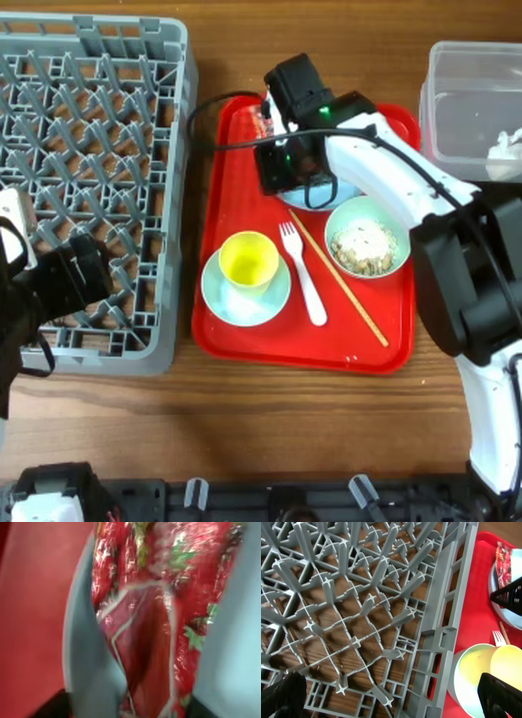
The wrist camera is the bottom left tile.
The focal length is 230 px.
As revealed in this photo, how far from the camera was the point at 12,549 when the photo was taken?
0.352 ft

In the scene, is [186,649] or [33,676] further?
[33,676]

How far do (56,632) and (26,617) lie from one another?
0.057ft

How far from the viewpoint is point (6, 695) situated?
0.123 metres

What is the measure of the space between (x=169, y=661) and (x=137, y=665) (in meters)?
0.013

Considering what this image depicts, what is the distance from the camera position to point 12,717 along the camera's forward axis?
12.5cm

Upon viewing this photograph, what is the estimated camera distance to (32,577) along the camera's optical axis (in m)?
0.108

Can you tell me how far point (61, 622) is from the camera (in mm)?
109

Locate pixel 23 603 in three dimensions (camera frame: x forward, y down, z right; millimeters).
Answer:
(112, -8, -52)

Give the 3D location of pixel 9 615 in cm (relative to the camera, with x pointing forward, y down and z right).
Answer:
(11.4, -0.2, -6.1)

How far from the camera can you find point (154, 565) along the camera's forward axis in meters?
0.079

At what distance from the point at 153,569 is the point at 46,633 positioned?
0.210 feet

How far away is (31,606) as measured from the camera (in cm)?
11.1

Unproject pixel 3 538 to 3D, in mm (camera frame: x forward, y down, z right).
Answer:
(105, -38, -59)

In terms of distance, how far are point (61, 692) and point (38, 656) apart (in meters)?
0.035

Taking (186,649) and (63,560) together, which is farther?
(63,560)

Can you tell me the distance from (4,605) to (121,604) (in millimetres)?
67

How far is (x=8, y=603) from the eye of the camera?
113 mm

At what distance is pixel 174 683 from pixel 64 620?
5.8 centimetres

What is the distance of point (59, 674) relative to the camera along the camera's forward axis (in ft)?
0.377
